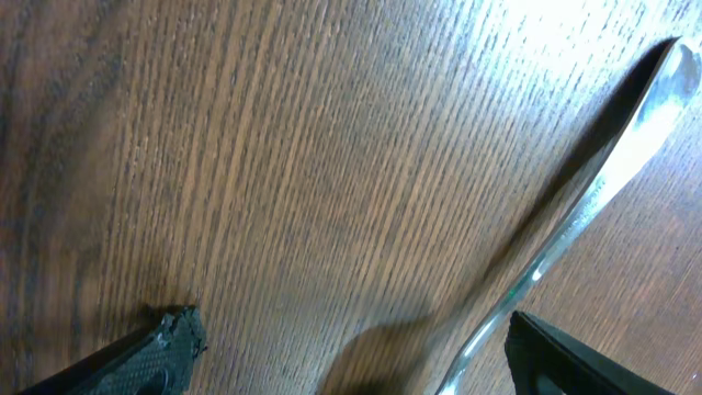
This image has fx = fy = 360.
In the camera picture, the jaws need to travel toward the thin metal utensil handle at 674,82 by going up.
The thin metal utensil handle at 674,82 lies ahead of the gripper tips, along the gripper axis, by 3.4 cm.
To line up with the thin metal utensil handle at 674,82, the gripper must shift right.
